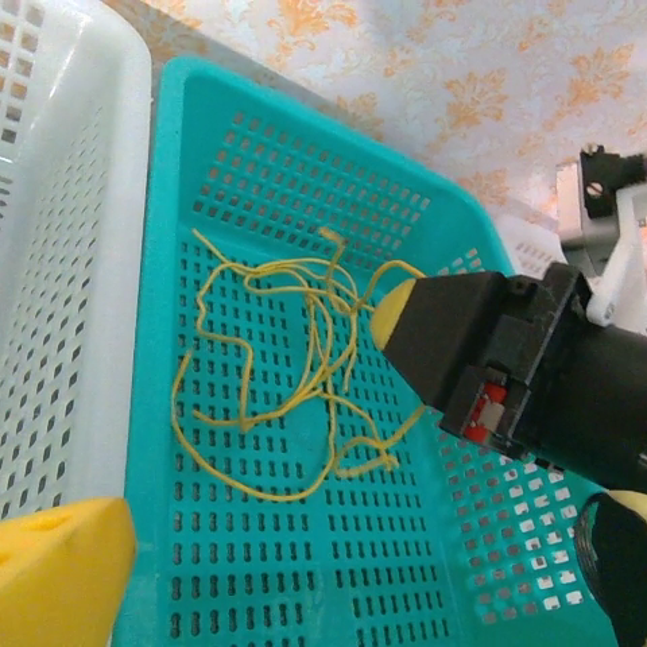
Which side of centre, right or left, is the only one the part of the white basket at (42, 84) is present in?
left
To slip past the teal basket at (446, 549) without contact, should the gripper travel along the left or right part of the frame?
left
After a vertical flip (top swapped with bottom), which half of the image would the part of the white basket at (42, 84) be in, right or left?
left
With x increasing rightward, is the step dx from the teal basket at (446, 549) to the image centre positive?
no
